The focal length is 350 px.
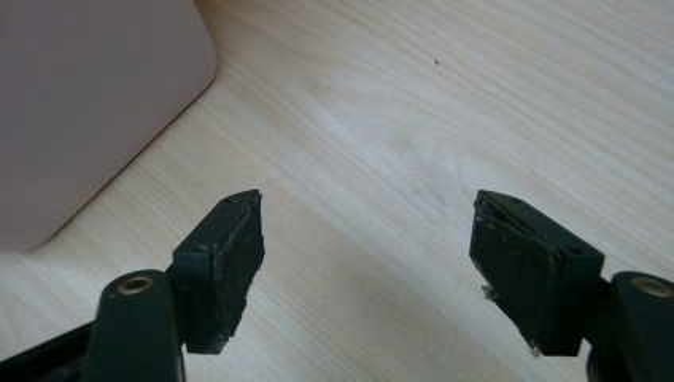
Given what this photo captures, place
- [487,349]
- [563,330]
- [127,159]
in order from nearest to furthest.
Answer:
[563,330], [487,349], [127,159]

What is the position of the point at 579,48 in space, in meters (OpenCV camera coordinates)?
(0.139, -0.081, 0.196)

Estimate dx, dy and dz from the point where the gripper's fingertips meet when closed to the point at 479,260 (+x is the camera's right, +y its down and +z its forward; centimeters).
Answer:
(3.1, 1.3, -1.6)

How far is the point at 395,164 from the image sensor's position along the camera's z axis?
0.582 ft

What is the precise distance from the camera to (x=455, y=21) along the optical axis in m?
0.204

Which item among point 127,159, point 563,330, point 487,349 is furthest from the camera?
point 127,159

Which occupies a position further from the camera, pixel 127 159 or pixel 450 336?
pixel 127 159

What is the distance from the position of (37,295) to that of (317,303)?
0.433 ft

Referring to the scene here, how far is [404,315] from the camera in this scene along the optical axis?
0.511 feet

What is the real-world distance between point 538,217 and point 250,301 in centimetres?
12.5

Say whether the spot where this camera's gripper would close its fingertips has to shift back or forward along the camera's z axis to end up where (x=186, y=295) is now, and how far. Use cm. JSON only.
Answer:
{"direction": "back", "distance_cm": 4.3}

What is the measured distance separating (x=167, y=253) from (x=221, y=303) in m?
0.111

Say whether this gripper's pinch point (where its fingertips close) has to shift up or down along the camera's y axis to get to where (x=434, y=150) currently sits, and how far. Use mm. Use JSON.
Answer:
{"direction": "up", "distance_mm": 27}

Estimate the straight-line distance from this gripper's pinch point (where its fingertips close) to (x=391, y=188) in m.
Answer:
0.065

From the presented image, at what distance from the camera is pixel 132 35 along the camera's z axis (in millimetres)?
135

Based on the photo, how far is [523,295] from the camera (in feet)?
0.252

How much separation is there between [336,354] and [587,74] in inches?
7.87

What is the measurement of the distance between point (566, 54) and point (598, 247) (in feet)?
0.358

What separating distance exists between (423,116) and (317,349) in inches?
5.00

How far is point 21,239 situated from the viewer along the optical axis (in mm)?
152

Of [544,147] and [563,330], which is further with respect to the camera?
[544,147]

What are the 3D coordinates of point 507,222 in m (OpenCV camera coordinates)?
(0.041, 0.008, 0.083)

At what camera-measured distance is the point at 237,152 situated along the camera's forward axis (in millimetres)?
181

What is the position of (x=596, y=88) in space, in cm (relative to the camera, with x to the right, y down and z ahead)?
(14.3, -5.6, 18.8)

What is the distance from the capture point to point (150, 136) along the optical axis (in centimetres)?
17.7

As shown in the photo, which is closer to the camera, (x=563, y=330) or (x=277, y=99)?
(x=563, y=330)

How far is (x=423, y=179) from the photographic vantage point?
0.175 meters
